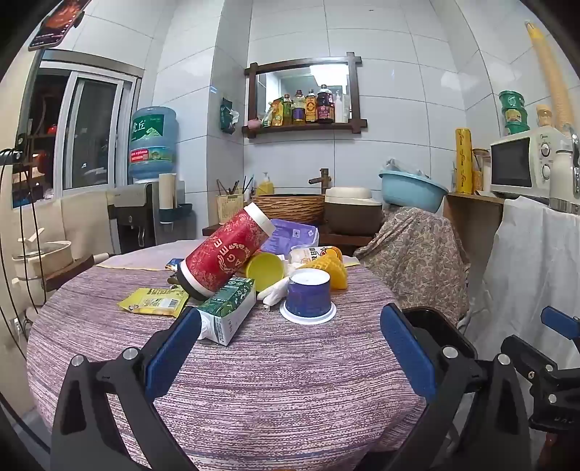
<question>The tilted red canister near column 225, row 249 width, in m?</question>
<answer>0.073</answer>
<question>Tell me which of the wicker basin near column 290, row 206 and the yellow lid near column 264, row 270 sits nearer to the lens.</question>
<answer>yellow lid</answer>
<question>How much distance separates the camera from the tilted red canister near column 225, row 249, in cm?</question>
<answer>33.1</answer>
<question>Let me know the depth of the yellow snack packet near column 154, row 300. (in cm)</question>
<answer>32.9</answer>
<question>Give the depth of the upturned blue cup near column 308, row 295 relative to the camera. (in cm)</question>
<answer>31.0</answer>
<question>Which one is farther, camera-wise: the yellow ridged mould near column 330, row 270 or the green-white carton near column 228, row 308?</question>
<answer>yellow ridged mould</answer>
